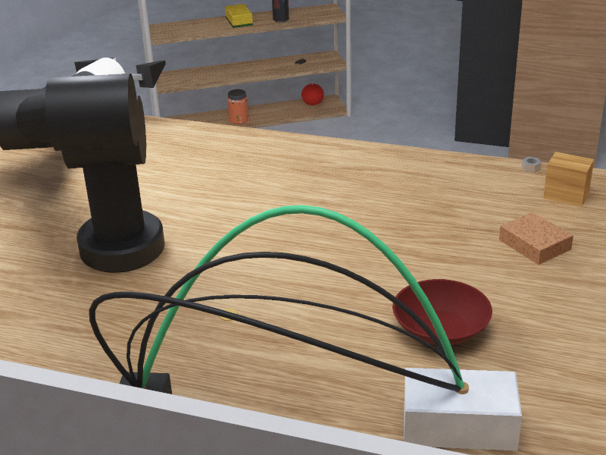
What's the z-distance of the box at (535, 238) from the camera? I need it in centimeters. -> about 130 centimeters
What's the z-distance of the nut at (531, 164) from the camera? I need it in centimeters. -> about 150 centimeters
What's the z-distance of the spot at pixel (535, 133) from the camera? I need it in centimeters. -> about 292 centimeters
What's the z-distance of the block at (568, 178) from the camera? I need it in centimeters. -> about 140 centimeters
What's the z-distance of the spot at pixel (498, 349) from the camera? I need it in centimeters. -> about 115 centimeters
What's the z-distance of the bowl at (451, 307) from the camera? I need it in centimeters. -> about 121 centimeters
